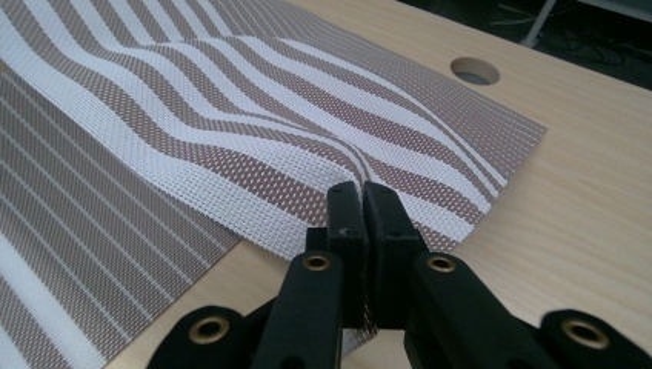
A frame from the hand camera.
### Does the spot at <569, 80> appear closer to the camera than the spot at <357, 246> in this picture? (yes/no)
No.

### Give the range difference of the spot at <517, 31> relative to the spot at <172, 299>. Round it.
136 cm.

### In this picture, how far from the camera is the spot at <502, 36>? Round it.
151 cm.

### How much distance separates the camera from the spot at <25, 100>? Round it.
26 cm.

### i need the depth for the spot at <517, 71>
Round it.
33 cm.

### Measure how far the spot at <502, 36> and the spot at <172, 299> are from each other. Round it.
176 cm.

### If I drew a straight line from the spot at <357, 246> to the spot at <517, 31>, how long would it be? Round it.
187 cm.

